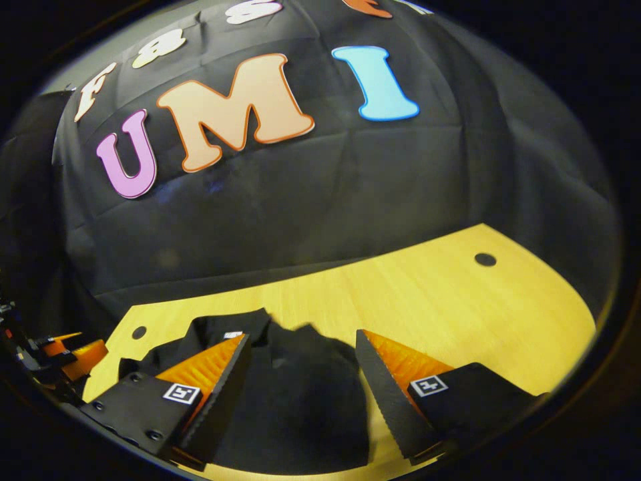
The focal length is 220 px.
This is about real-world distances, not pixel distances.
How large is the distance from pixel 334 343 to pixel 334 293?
0.475ft

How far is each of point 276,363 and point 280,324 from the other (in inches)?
4.29

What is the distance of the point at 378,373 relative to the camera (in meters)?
0.100

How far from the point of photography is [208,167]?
1.650 ft

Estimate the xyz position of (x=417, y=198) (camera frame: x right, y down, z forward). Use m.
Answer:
(0.260, -0.130, 0.542)

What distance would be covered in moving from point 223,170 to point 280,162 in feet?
0.496

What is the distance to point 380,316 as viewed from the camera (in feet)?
1.137

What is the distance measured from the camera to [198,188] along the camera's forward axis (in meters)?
0.524

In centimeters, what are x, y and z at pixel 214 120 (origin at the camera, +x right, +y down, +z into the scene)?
(-25.6, -36.3, 44.3)

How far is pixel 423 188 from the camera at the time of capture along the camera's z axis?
0.529 meters

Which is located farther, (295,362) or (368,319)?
(368,319)

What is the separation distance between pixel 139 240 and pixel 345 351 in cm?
73.9

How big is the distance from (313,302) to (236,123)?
0.514m

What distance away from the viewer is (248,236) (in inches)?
23.18

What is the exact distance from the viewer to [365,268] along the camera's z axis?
1.617 ft

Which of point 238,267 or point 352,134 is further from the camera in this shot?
point 238,267

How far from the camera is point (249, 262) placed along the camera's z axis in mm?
621

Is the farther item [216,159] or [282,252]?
[282,252]

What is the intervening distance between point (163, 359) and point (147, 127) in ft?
2.312

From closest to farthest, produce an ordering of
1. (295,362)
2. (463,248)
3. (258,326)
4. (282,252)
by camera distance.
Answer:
(295,362), (258,326), (463,248), (282,252)

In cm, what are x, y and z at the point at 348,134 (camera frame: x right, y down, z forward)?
(7.5, -29.3, 47.9)

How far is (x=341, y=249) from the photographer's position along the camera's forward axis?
607 millimetres

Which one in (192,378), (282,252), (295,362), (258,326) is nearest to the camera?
(192,378)
